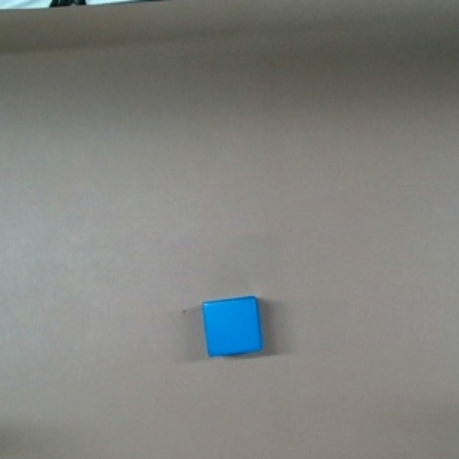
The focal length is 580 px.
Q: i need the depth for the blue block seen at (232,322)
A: About 522 mm.
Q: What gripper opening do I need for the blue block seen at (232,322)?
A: About 50 mm.
